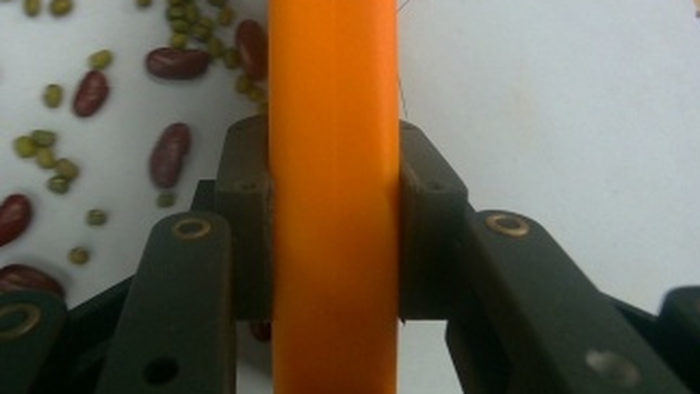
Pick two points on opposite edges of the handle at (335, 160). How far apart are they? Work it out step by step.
Physical size: about 1.9 cm
Edges: (271, 160), (399, 160)
Size in the image = 399 - 271 = 128 px
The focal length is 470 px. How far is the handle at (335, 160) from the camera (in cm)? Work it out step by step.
Depth = focal length * physical size / size in the image = 470 * 1.9 / 128 = 7.0 cm
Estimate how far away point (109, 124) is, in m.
0.115
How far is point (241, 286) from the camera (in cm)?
7.0
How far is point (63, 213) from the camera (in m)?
0.110
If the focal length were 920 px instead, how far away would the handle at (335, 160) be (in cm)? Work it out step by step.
Depth = focal length * physical size / size in the image = 920 * 1.9 / 128 = 13.7 cm
